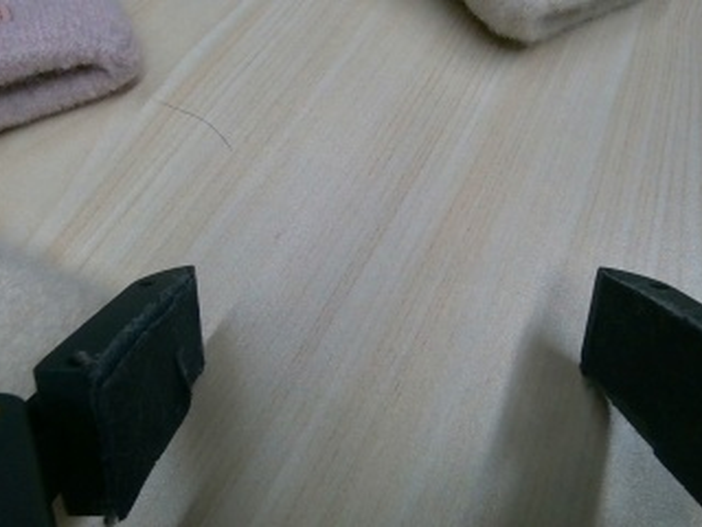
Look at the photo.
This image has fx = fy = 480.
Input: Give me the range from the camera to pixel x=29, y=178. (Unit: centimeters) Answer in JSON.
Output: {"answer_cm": 12.5}
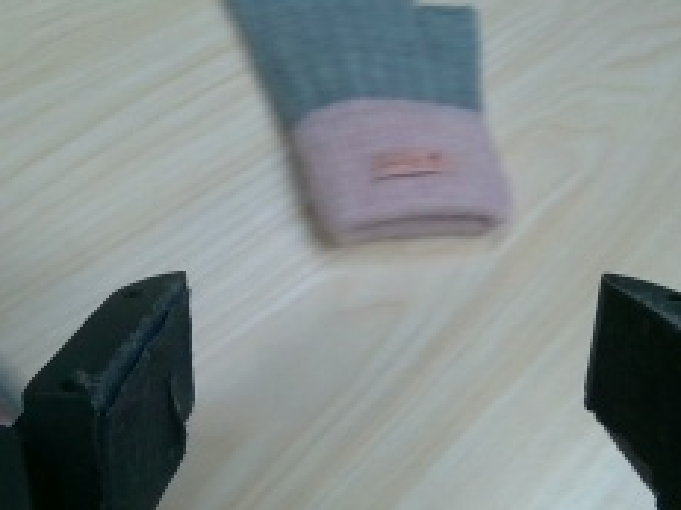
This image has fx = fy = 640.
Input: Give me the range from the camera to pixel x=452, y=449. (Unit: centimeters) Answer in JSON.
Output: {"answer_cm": 21.8}
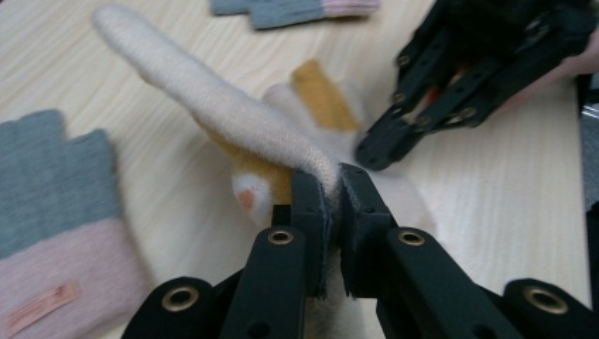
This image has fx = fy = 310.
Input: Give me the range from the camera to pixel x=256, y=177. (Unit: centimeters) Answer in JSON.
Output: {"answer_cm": 13.7}
